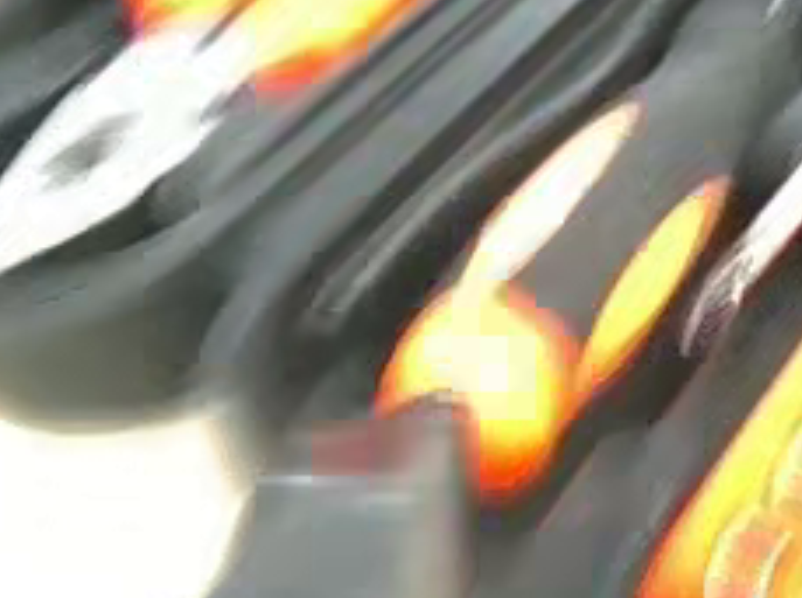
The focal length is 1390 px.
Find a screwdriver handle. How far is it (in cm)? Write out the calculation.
Location: (579, 260)
Opposite edges: (537, 168), (680, 281)
Apparent size = √((680 - 537)² + (281 - 168)²) = 182 px
Physical size ≈ 2.3 cm
Depth = focal length × physical size / apparent size = 1390 × 2.3 / 182 = 17.6 cm
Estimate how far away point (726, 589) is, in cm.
13.8
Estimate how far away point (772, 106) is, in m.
0.193
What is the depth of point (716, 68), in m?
0.191
